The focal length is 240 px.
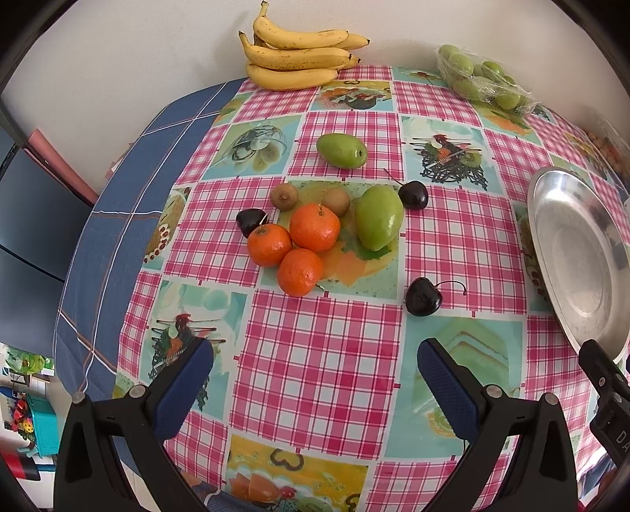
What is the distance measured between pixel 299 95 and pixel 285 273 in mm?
322

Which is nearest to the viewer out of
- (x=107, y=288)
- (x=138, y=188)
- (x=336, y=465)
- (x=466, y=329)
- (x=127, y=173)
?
(x=336, y=465)

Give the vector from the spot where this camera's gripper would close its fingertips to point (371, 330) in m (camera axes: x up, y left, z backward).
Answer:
(-0.011, -0.044, -0.046)

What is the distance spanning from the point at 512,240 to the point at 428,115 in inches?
7.71

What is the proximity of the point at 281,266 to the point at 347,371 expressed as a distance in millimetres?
92

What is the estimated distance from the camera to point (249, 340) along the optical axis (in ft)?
0.626

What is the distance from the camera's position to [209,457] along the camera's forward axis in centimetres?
15.4

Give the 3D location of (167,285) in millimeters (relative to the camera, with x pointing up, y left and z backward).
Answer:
(-16, 158, -228)

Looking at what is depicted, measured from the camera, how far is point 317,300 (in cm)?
19.3

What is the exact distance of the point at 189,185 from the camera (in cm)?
27.6

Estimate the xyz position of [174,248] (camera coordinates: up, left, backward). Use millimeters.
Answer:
(26, 160, -244)

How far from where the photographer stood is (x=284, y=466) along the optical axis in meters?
0.145

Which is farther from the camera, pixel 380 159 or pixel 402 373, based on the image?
pixel 380 159

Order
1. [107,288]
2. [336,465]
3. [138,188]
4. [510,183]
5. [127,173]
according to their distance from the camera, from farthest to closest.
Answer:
[127,173] → [138,188] → [107,288] → [510,183] → [336,465]

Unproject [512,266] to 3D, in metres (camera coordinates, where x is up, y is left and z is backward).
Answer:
(0.004, -0.184, -0.169)

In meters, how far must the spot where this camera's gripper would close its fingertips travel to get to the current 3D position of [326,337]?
0.054

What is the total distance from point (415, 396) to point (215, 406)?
0.163m

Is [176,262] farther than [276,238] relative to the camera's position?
Yes

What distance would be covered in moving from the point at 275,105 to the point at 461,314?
1.238ft

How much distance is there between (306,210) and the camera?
0.604 feet

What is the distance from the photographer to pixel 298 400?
165 mm

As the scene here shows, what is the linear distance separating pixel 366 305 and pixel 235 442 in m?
0.161

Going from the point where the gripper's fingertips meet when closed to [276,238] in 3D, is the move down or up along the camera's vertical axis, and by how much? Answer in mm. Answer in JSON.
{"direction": "up", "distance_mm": 60}

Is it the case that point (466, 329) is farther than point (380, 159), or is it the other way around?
point (380, 159)

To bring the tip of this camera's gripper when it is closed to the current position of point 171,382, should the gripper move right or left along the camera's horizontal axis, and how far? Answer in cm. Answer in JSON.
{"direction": "left", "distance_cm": 5.0}

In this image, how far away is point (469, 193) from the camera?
20.1 centimetres

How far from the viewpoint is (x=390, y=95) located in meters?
0.278
